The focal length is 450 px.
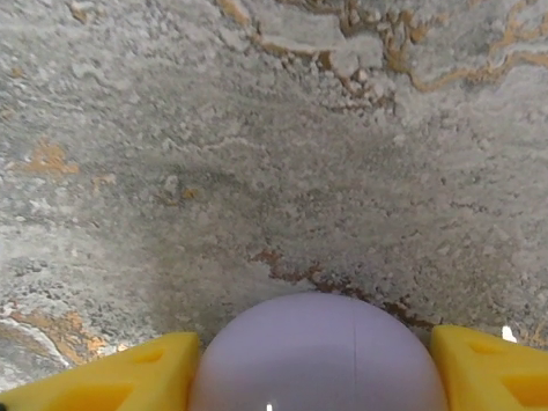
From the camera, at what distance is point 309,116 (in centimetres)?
8.0

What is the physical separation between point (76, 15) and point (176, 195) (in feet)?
0.118

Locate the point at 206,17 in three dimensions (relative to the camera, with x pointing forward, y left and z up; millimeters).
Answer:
(77, 12, 32)

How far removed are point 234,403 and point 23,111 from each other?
2.56 inches

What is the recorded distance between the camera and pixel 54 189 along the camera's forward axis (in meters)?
0.092

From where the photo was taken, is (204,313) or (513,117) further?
(204,313)

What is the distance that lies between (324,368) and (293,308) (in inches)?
0.50

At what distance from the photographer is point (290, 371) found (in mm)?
76

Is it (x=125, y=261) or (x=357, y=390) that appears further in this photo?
(x=125, y=261)

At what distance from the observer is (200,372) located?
0.281 ft

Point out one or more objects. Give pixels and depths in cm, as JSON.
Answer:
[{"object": "lilac case", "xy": [317, 400], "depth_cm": 7.4}]

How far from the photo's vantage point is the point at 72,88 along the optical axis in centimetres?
8.4

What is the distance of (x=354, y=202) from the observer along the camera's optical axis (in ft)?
0.278

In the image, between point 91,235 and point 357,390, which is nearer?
point 357,390

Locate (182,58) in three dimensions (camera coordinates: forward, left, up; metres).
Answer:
(0.080, 0.016, 0.026)

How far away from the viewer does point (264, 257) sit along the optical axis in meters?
0.091

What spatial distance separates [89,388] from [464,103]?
0.256ft

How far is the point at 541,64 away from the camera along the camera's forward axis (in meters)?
0.072
